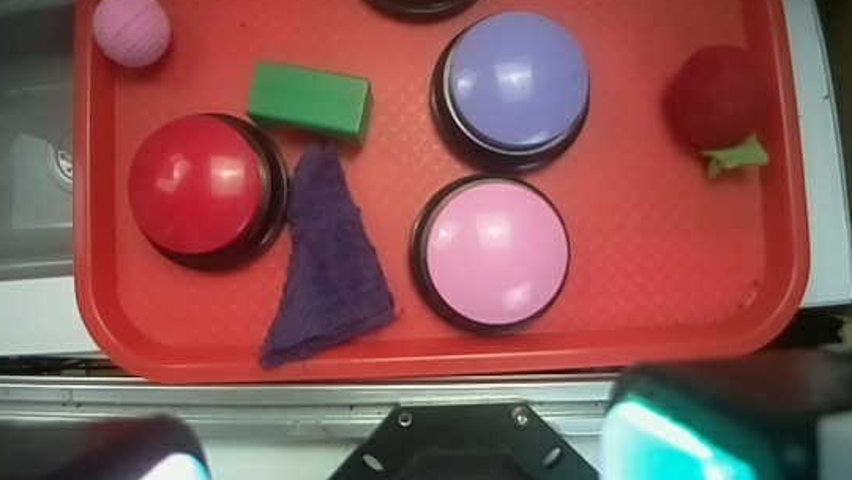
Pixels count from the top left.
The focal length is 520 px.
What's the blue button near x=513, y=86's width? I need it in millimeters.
Just about 76 mm.
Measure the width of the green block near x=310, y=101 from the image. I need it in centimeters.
The green block near x=310, y=101: about 3.1 cm.
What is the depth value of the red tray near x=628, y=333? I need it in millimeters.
Maybe 286 mm.
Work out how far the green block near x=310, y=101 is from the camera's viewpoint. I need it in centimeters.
Roughly 26.2 cm from the viewpoint.
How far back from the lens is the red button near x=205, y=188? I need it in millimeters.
The camera is 257 mm from the red button near x=205, y=188.
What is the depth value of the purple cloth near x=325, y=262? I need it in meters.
Approximately 0.277 m.
